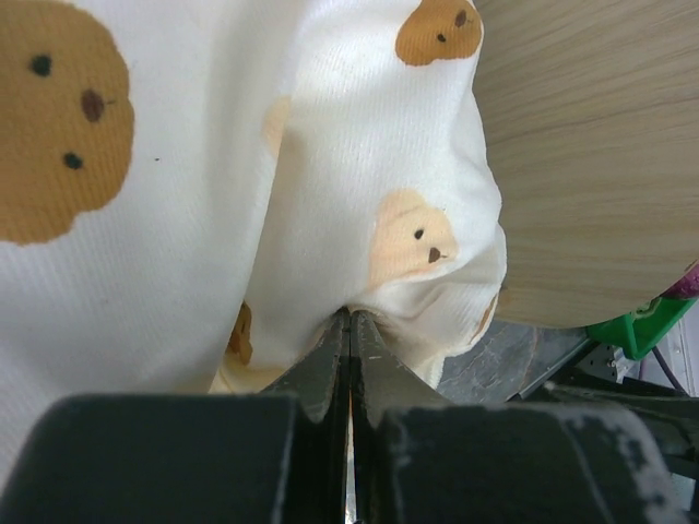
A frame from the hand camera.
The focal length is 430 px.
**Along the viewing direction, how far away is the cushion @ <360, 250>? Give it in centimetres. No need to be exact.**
13 centimetres

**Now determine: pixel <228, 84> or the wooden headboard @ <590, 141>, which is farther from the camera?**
the wooden headboard @ <590, 141>

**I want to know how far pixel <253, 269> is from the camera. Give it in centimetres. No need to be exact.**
13 centimetres

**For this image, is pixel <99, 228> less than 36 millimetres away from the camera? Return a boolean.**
false

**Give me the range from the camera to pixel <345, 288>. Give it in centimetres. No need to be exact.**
13 centimetres

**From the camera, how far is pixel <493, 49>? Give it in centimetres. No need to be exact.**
24 centimetres

